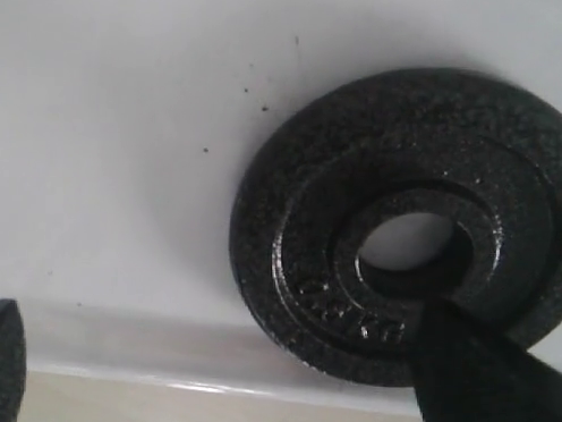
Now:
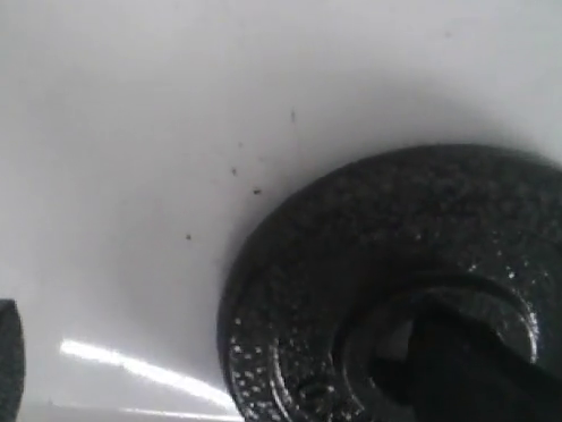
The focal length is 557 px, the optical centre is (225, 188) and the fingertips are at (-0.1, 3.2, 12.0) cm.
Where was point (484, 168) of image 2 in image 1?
[452, 82]
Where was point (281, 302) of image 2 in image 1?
[283, 204]
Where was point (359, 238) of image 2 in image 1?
[349, 146]
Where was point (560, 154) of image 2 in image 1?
[513, 74]
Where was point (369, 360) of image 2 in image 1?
[358, 257]
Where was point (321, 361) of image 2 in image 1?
[317, 261]
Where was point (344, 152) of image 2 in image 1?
[340, 73]
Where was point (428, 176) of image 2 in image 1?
[405, 88]
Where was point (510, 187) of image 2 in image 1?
[473, 97]
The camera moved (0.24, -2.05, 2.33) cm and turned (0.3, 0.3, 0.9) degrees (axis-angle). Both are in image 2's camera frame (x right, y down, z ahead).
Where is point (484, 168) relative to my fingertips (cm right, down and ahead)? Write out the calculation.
In image 1: (452, 82)
Lens distortion: small
With the camera's turn undone = (452, 82) rotated by (-0.3, -0.3, -0.9) degrees = (447, 82)
Shift in y = 82 − 168 = -86 px
Pixels from centre = 82 − 188 = -106 px
Depth = (focal length × move down − pixels from centre × move ahead) ÷ shift = (557 × (-2.05) − (-106) × 2.33) ÷ (-86) = (-1141.85 − (-246.98)) ÷ (-86) = -894.87 ÷ (-86) = 10.4 cm
Right of the camera = (x − centre x) × depth ÷ focal length = (484 − 225) × 10.4 ÷ 557 = 4.8 cm
Down from the camera = (y − centre y) × depth ÷ focal length = (168 − 188) × 10.4 ÷ 557 = -0.4 cm
From the fingertips = (right, down, depth) − fingertips = (4.8, -0.4, 10.4) − (-0.1, 3.2, 12.0) = (4.9, -3.6, -1.6) cm
Between the fingers? no
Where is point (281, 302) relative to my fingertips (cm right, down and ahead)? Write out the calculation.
In image 1: (283, 204)
Lens distortion: small
With the camera's turn undone = (283, 204) rotated by (-0.3, -0.3, -0.9) degrees = (280, 206)
Shift in y = 206 − 302 = -96 px
Pixels from centre = 206 − 188 = 18 px
Depth = (focal length × move down − pixels from centre × move ahead) ÷ shift = (557 × (-2.05) − 18 × 2.33) ÷ (-96) = (-1141.85 − 41.94) ÷ (-96) = -1183.79 ÷ (-96) = 12.3 cm
Right of the camera = (x − centre x) × depth ÷ focal length = (281 − 225) × 12.3 ÷ 557 = 1.2 cm
Down from the camera = (y − centre y) × depth ÷ focal length = (302 − 188) × 12.3 ÷ 557 = 2.5 cm
From the fingertips = (right, down, depth) − fingertips = (1.2, 2.5, 12.3) − (-0.1, 3.2, 12.0) = (1.3, -0.7, 0.3) cm
Between the fingers? yes
